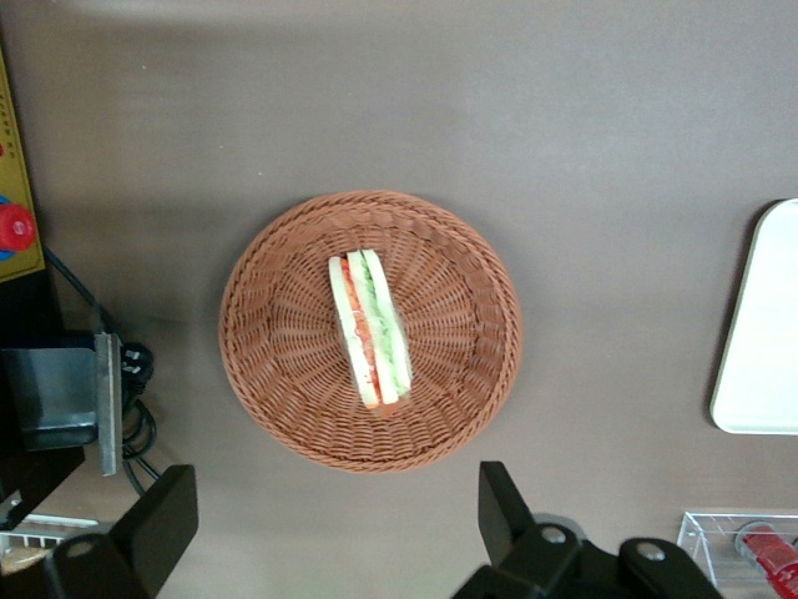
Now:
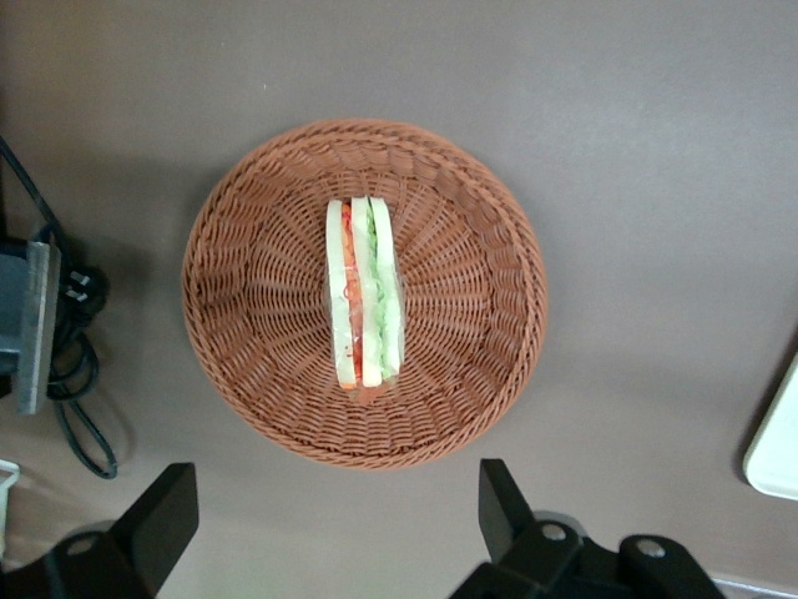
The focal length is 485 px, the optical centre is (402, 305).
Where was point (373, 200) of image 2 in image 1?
[364, 251]
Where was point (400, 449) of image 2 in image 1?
[422, 450]
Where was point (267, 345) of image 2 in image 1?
[296, 382]
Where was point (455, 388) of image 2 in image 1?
[459, 391]
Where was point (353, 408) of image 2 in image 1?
[376, 422]
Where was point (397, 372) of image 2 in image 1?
[408, 387]
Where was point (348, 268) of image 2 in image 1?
[355, 312]
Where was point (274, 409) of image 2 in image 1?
[311, 435]
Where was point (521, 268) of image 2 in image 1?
[493, 286]
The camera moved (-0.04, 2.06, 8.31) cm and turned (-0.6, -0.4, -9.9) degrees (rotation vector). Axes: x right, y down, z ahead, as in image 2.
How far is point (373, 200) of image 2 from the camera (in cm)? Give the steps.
In image 1: (364, 251)
Lens distortion: small
Corrected for the turn = (364, 251) rotated by (0.6, 0.4, 9.9) degrees = (378, 240)
Parallax in y = 240 − 200 = 40 px
Pixels from centre = 240 − 305 = -65 px
Depth = (focal length × move down − pixels from centre × move ahead) / parallax = (485 × 2.06 − (-65) × 8.31) / 40 = (999.1 − (-540.15)) / 40 = 1539.25 / 40 = 38.5 cm
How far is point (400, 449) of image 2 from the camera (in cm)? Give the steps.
In image 1: (422, 450)
Lens distortion: small
Corrected for the turn = (422, 450) rotated by (0.6, 0.4, 9.9) degrees = (401, 446)
Parallax in y = 446 − 449 = -3 px, too small to triangulate
Depth ≈ 43.1 cm
